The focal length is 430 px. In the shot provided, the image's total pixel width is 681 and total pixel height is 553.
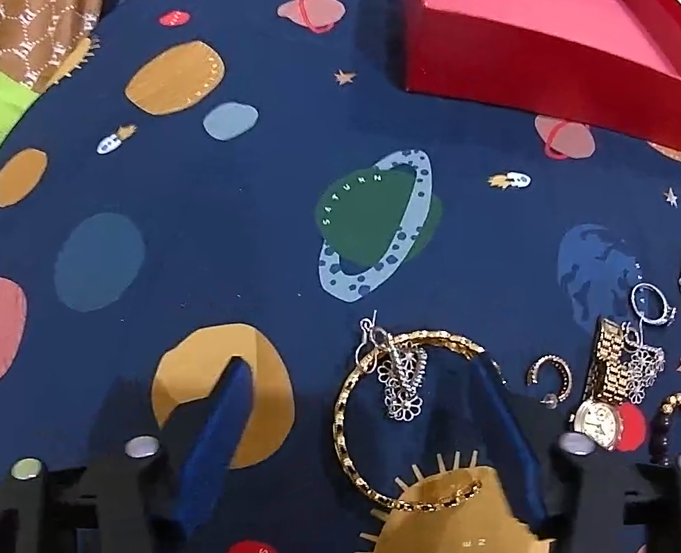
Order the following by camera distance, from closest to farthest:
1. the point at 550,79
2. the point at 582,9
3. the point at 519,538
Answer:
the point at 519,538, the point at 550,79, the point at 582,9

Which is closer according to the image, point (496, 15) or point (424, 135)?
point (424, 135)

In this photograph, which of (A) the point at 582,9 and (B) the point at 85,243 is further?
(A) the point at 582,9

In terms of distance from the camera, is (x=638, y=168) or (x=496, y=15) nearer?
(x=638, y=168)

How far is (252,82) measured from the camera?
7.47 inches

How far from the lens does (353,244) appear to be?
15.4 cm

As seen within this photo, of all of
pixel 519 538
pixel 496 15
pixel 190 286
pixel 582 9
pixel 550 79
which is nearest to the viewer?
pixel 519 538

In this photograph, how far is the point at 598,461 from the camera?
0.216 ft

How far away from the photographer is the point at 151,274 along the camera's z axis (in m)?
0.14

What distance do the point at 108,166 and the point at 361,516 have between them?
0.554ft

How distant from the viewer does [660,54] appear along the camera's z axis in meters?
0.25

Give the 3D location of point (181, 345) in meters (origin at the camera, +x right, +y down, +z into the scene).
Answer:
(-0.052, 0.023, 0.134)

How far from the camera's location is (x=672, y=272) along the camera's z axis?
0.516 feet

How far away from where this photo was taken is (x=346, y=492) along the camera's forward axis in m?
0.12

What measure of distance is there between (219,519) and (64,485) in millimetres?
57

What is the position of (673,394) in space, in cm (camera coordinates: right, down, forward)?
(13.6, 5.2, 13.2)

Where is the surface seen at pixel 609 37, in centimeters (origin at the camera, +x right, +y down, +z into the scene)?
(20.9, -18.3, 24.6)

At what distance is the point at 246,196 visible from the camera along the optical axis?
0.527ft

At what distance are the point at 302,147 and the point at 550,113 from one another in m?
0.13

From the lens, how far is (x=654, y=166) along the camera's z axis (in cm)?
18.4

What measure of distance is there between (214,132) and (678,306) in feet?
0.74

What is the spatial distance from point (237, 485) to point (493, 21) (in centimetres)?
19.6

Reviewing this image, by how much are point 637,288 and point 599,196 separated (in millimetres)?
48
